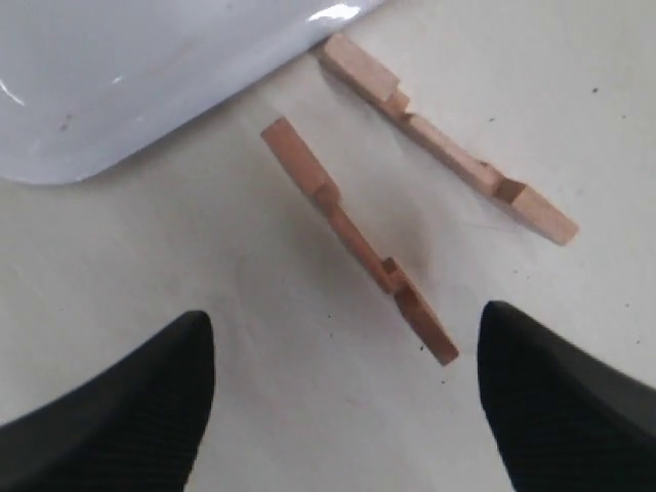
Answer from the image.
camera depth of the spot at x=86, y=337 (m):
0.152
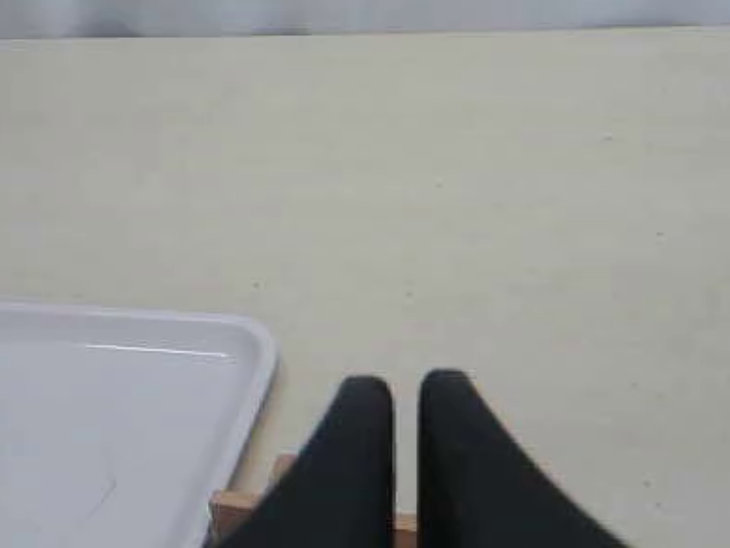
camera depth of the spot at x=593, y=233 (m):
0.460
